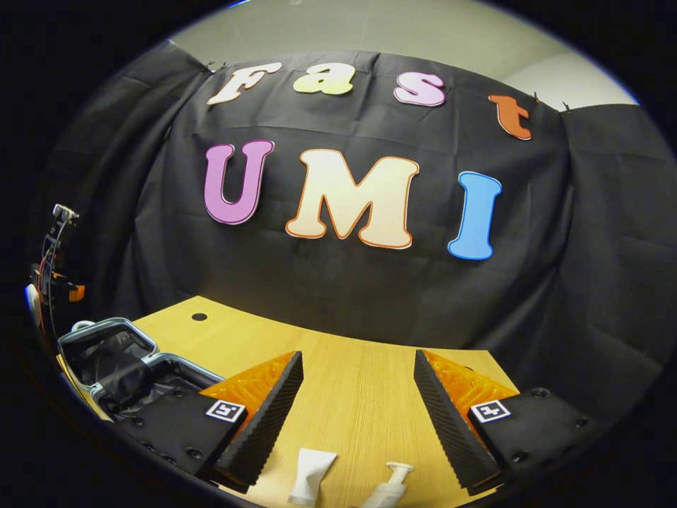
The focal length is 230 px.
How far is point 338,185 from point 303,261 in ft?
0.98

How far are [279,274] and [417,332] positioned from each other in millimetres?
537

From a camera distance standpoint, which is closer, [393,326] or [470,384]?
[470,384]

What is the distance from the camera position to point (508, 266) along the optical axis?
0.63 meters

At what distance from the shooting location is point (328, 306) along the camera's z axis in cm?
75.0

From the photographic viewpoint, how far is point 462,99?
0.61 metres

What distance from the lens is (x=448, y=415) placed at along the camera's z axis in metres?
0.07

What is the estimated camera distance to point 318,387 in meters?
0.46

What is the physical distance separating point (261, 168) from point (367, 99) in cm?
49.6

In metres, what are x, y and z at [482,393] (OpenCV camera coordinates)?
(0.070, 0.080, 0.075)

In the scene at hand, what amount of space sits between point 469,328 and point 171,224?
4.366 feet

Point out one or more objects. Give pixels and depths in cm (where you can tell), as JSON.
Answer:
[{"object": "white tube", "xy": [311, 474]}, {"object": "white pump bottle", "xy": [390, 485]}, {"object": "wooden table", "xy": [362, 381], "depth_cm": 50.1}]

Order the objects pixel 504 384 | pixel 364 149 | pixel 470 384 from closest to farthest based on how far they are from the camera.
pixel 470 384 → pixel 504 384 → pixel 364 149

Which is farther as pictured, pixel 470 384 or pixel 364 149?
pixel 364 149

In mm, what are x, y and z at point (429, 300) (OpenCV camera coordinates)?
(304, 179, 699)

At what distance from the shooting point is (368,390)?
18.23 inches

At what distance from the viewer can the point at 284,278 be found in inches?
29.90

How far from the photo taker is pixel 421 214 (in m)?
0.67
